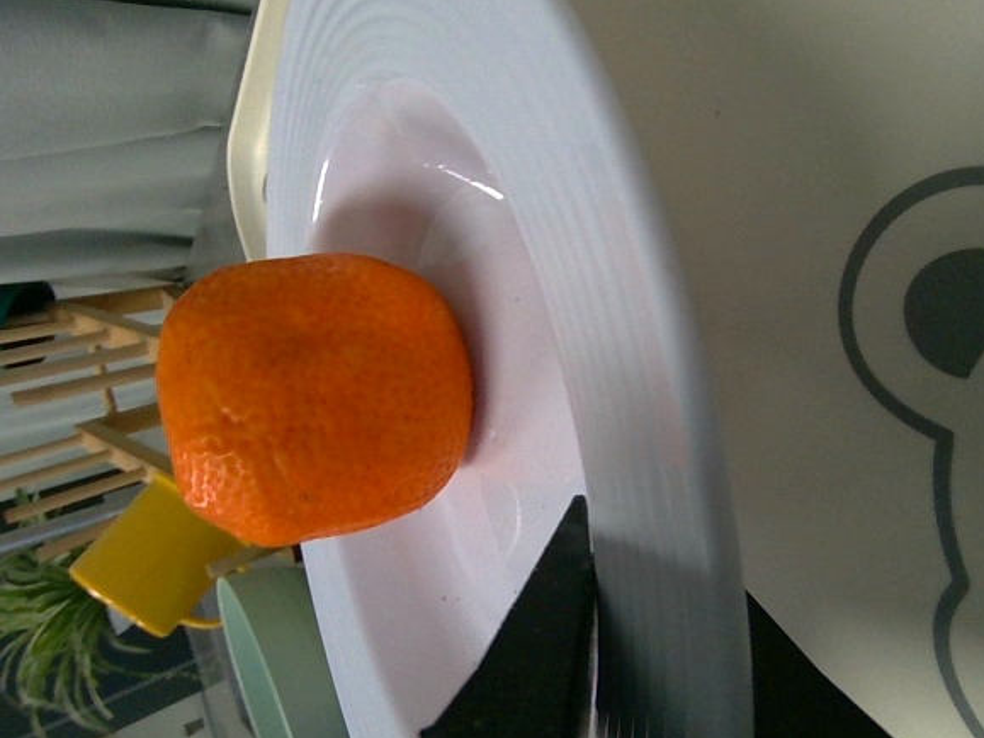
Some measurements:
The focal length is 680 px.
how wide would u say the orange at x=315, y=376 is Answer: It's about 66 millimeters across.
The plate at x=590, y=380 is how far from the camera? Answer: 74 millimeters.
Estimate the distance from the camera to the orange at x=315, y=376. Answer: 138 millimeters from the camera.
